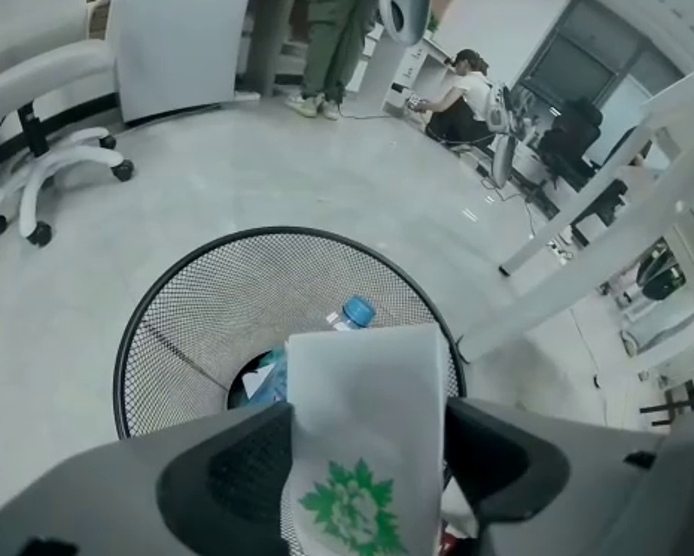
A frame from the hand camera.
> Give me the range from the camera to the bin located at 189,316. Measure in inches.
6.4 inches
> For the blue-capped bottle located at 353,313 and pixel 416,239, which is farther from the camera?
Pixel 416,239
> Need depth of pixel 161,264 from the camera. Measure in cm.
40.6 centimetres
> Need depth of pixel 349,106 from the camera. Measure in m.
1.475 metres
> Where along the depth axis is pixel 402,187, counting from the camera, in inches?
35.2 inches
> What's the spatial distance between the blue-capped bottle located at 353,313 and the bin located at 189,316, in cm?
14.6 centimetres
